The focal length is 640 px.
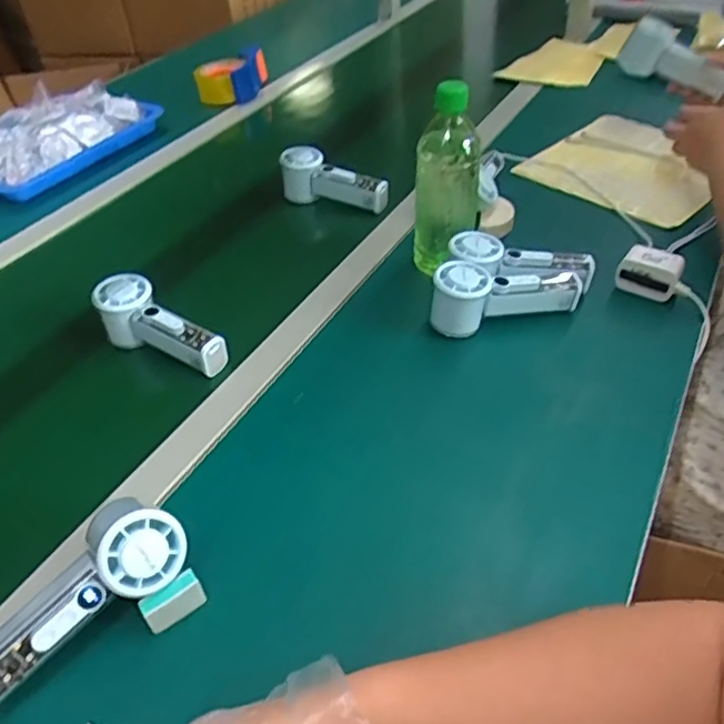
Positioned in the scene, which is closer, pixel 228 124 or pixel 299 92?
pixel 228 124

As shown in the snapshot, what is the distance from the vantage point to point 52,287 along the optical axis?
107.1 centimetres

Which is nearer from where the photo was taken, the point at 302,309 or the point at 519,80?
the point at 302,309

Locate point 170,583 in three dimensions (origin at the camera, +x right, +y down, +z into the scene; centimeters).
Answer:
(-13.1, 15.1, 44.0)

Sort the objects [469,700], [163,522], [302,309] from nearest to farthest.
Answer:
[469,700], [163,522], [302,309]

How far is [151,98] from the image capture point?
113.8 cm

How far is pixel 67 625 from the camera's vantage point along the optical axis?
412mm

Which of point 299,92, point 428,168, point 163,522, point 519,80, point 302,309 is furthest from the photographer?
point 299,92

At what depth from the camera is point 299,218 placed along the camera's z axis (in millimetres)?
939

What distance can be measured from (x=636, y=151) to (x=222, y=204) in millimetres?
628

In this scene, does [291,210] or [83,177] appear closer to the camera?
[291,210]

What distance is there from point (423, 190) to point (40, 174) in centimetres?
60.8

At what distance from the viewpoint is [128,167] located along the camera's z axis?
111.6 cm

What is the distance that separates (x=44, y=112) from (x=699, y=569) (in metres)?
1.207

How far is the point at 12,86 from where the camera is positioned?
80.51 inches

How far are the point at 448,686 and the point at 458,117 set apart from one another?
0.499 m

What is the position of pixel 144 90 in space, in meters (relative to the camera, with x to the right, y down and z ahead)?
(-0.384, -0.480, 1.140)

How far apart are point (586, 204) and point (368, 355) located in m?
0.396

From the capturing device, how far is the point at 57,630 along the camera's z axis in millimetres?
409

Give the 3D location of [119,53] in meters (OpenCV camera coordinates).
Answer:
(-0.808, -1.027, 2.148)

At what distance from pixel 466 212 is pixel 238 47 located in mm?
760

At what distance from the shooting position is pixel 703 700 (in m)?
0.340

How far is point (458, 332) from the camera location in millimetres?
654
